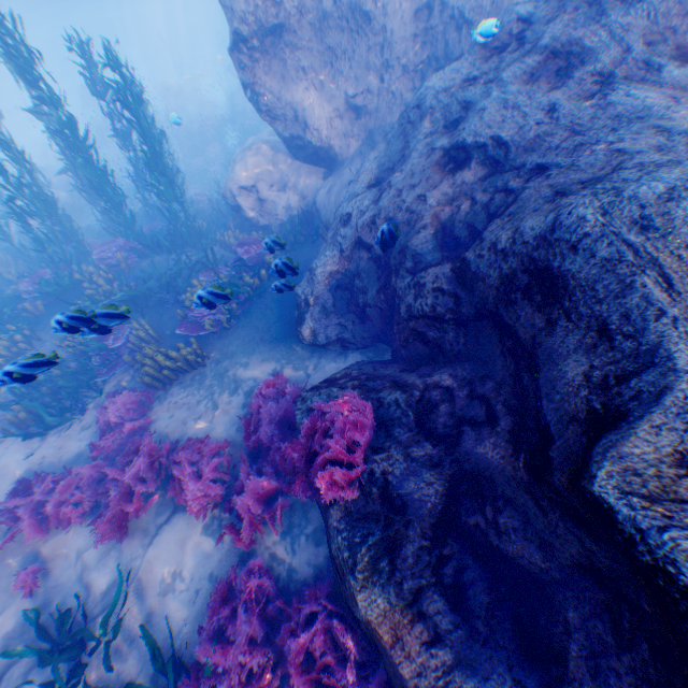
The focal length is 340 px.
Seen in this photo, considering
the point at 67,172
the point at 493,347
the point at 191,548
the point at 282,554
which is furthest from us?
the point at 67,172

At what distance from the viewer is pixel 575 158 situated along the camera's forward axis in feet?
14.2

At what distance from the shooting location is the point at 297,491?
439cm

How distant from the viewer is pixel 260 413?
6.04 m

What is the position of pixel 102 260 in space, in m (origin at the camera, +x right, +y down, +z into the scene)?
(-7.59, -2.62, 10.81)

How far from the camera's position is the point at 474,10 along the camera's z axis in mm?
8219

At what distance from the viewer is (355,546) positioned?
3.71 metres

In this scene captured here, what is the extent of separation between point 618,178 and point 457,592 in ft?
14.6

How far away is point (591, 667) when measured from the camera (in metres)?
2.83

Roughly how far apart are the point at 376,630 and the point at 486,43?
381 inches

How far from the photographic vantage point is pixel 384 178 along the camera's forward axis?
7668 mm

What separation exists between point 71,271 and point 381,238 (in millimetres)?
11109

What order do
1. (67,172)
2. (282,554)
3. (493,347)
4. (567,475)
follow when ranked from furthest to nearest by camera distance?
(67,172) > (282,554) > (493,347) > (567,475)

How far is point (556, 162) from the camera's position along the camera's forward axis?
15.0ft

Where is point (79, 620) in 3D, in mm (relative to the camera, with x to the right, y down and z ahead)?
(-3927, 4102, 5098)

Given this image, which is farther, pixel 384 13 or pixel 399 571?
pixel 384 13

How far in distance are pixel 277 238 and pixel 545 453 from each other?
575 centimetres

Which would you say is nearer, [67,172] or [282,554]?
[282,554]

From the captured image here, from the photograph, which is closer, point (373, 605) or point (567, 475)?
point (567, 475)

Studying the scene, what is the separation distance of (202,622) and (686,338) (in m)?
6.26

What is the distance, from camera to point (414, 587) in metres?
3.51

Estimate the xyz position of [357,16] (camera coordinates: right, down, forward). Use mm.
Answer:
(356, -8676, 9117)

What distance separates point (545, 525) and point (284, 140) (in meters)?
11.3
